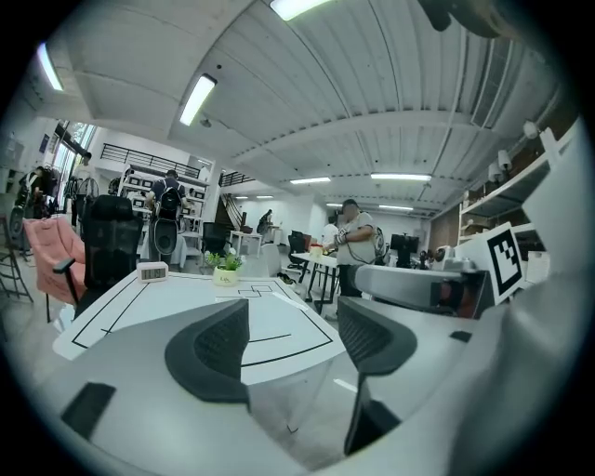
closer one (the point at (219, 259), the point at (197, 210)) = The point at (219, 259)
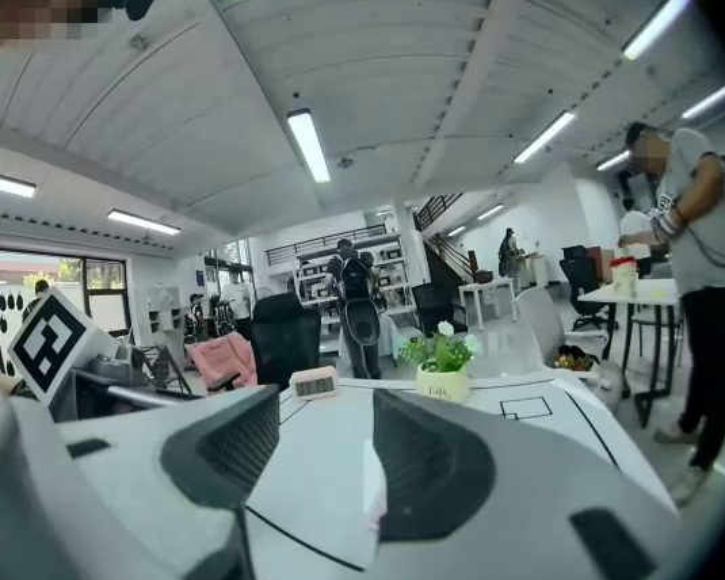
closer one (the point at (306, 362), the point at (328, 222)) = The point at (306, 362)
